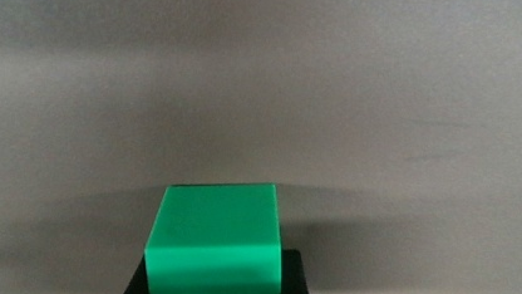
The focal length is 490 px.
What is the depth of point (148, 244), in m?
0.125
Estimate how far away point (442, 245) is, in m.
0.159
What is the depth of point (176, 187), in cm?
15.4
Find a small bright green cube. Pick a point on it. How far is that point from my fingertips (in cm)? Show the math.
Where the fingertips would meet: pixel (222, 275), depth ≈ 16.4 cm
Small bright green cube: pixel (213, 250), depth ≈ 12.3 cm
Ahead = object depth − fingertip depth = 12.3 − 16.4 = -4.1 cm
Right of the fingertips ≈ 0.1 cm
Down from the fingertips ≈ -2.1 cm
Distance = √(ahead² + right² + down²) = √((-4.1)² + 0.1² + (-2.1)²) = 4.6 cm
